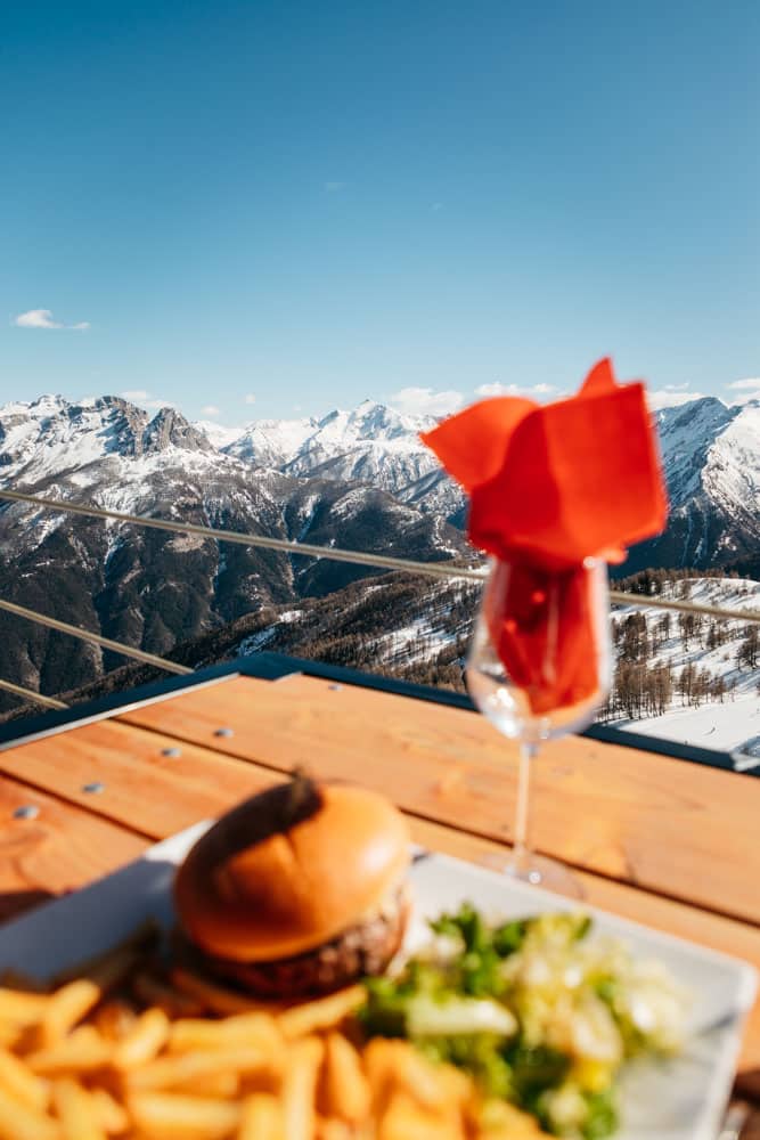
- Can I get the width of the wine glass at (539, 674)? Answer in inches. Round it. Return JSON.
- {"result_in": 3}
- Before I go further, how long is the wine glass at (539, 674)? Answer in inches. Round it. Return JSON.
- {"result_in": 7}
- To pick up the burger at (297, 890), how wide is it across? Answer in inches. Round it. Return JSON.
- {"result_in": 5}
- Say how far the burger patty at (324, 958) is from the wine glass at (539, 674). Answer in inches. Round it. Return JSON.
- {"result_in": 8}
